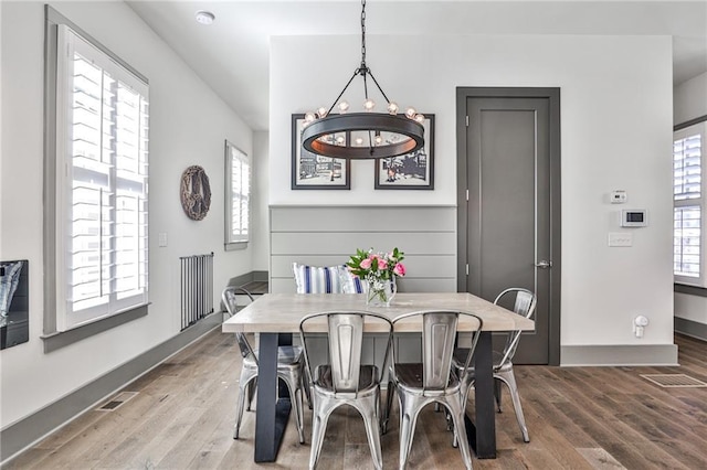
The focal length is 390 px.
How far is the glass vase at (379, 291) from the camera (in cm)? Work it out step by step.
Endpoints: (363, 291), (396, 291)
True size ≈ 21.5 cm
Size in the image = 396 - 363 = 33 px
Depth = focal length · true size / size in the image = 390 · 21.5 / 33 = 254.1 cm
